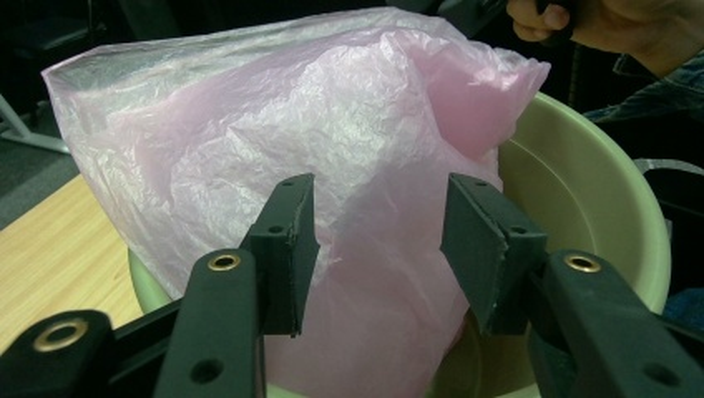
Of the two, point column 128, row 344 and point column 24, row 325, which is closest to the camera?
Point column 128, row 344
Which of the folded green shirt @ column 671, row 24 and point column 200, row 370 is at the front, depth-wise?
No folded green shirt in this image
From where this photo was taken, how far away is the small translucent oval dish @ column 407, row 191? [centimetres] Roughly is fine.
Small translucent oval dish not found
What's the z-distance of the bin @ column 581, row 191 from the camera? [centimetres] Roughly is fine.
Roughly 18 cm
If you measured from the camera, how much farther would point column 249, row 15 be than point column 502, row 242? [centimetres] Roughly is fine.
Roughly 122 cm
